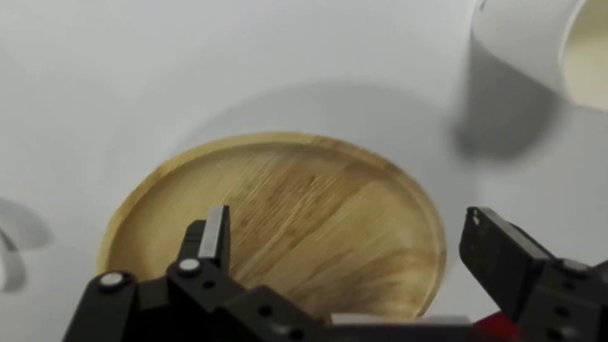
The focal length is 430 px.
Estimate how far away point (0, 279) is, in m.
0.286
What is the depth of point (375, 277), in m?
0.353
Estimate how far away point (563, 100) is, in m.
0.305
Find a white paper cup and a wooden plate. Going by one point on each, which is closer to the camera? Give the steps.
White paper cup: pixel (569, 12), depth ≈ 18.1 cm
Wooden plate: pixel (336, 228), depth ≈ 32.4 cm
Depths: 18.1 < 32.4
Closer to the camera: white paper cup
